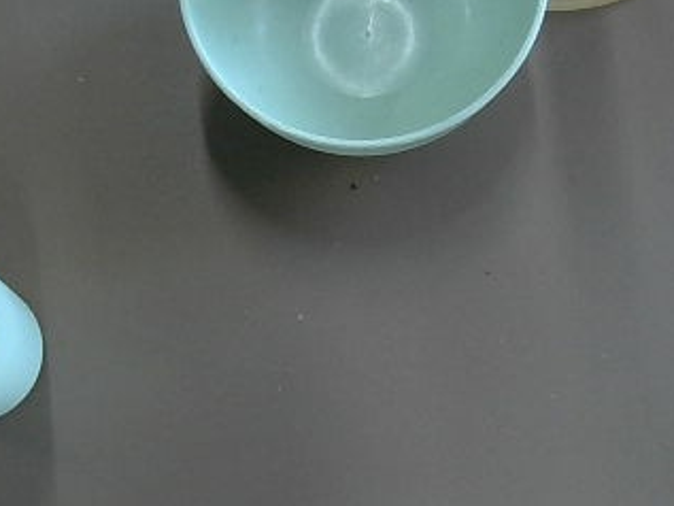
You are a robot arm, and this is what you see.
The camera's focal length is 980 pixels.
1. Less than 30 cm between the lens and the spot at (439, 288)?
no
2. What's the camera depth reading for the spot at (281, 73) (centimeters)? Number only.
40.3
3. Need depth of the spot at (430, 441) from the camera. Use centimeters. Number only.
38.3
